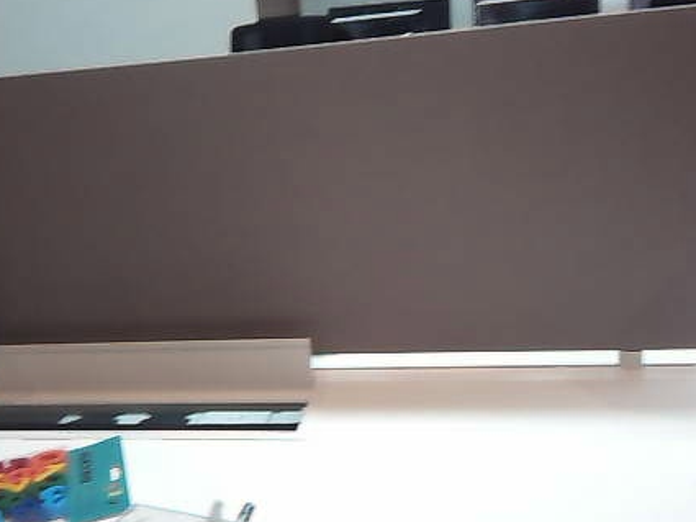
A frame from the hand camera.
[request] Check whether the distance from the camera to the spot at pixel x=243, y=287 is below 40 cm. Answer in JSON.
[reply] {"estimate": false}
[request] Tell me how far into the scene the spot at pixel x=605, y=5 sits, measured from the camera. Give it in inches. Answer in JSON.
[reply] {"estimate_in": 153.7}
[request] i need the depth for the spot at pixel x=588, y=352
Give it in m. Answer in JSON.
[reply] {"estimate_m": 0.805}
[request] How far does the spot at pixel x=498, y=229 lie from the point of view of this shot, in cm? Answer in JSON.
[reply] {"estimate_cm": 73.4}
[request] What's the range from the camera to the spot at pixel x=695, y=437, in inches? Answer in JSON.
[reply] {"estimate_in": 24.9}
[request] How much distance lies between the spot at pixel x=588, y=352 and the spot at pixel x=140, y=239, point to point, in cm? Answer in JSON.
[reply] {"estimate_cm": 49.0}
